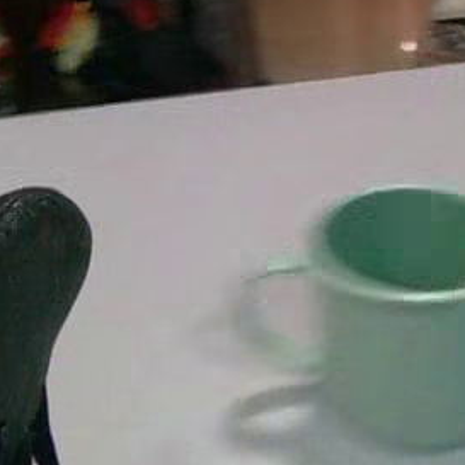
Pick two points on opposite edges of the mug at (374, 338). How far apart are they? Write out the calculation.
Real span ~ 10.4 cm
Edges: (360, 426), (400, 187)
Span in pixels = sqrt((400 - 360)**2 + (426 - 187)**2) = 242 px
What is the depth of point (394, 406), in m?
0.28
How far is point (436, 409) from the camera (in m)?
0.27
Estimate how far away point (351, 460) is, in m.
0.27
